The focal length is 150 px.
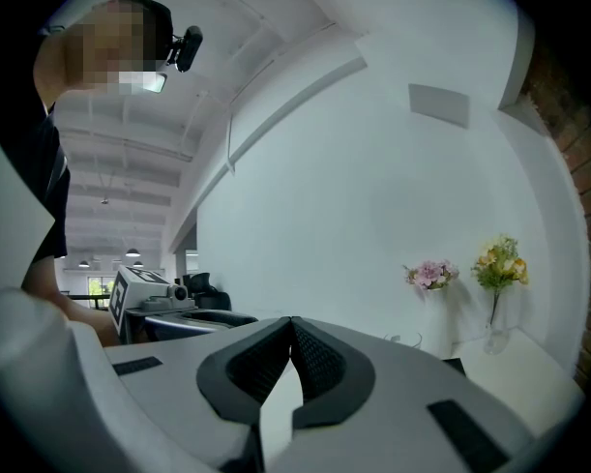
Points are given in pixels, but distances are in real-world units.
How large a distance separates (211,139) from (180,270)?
14.410 ft

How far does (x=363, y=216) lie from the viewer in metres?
0.518

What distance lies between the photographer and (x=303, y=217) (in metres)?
0.683

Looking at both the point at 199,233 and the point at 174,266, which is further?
the point at 174,266

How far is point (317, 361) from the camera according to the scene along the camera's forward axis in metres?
0.072

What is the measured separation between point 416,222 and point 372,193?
18.5 centimetres

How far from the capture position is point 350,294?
0.517 metres

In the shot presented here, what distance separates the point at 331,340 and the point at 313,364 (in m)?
0.022

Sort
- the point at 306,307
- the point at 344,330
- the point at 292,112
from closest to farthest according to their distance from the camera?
the point at 344,330 < the point at 306,307 < the point at 292,112

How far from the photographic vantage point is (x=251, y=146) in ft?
3.411

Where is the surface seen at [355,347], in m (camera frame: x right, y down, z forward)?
(0.033, 0.060, 0.064)

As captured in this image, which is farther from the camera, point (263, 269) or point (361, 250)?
point (263, 269)

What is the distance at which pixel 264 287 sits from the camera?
80.7cm

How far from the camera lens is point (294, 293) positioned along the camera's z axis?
678 mm

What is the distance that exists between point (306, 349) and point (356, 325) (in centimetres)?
53.5

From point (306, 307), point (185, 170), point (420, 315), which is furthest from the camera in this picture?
point (185, 170)

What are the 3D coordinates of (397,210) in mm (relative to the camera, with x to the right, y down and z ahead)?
(351, -93, 445)

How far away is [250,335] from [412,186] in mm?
596

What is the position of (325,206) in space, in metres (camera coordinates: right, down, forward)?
(0.129, -0.130, 0.618)

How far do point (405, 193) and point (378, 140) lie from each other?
252 millimetres

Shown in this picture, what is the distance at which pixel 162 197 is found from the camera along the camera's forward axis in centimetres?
355.8

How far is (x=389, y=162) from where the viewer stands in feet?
1.527
